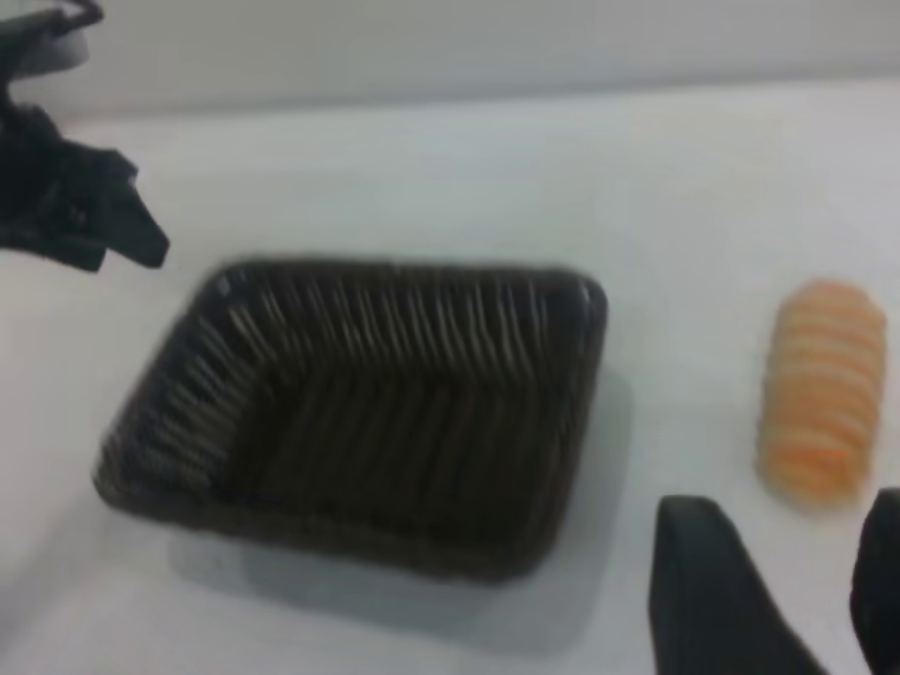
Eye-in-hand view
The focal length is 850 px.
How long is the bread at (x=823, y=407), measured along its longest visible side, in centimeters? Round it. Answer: close to 14 cm
